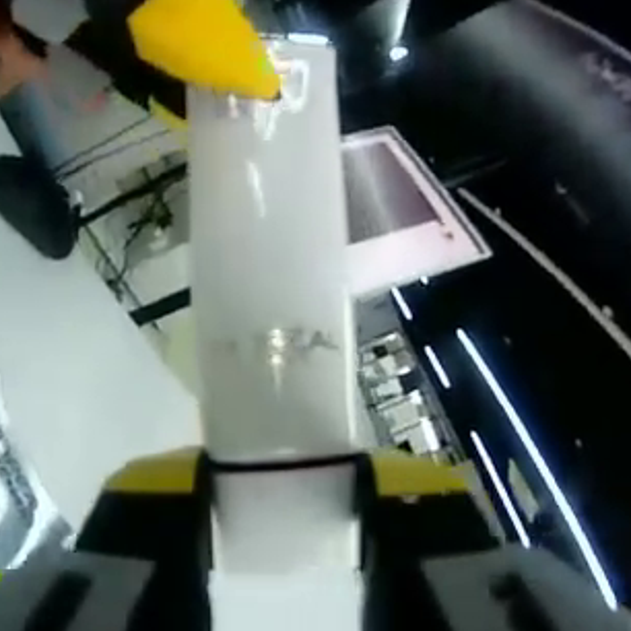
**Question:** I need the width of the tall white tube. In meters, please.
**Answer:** 0.040 meters

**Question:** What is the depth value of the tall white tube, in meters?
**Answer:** 0.107 meters

